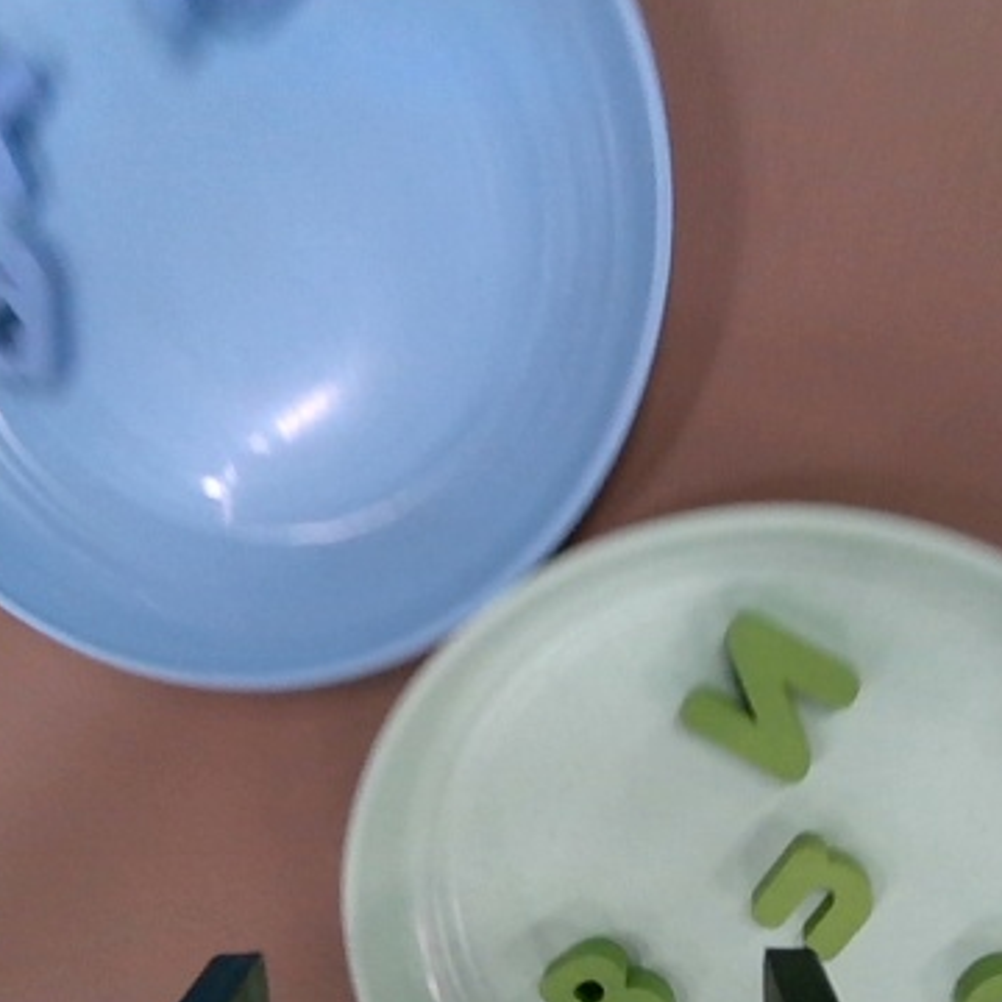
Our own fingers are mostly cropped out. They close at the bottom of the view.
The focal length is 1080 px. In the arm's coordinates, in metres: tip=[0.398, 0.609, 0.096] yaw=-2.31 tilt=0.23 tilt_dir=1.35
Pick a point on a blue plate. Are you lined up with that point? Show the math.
Blue plate: pixel (226, 274)
Spot straight below the gripper: (611, 767)
Error right in the image ≈ -0.088 m
Error up in the image ≈ 0.111 m
Image right, in the arm's axes = (cos(yaw), sin(yaw)) = (cos(-2.31), sin(-2.31)) = (-0.674, -0.739)
Image up, in the arm's axes = (-sin(yaw), cos(yaw)) = (0.739, -0.674)
Move = error right * image right + error up * image up = -0.088 * (-0.674, -0.739) + 0.111 * (0.739, -0.674) = (0.141, -0.010) m
Target = tip + move = (0.398, 0.609) + (0.141, -0.010) = (0.539, 0.599) m
Distance to move = sqrt(0.141^2 + (-0.010)^2) = 0.141 m
Lined up (within 0.02 m)? 0.141 >= 0.02, so no
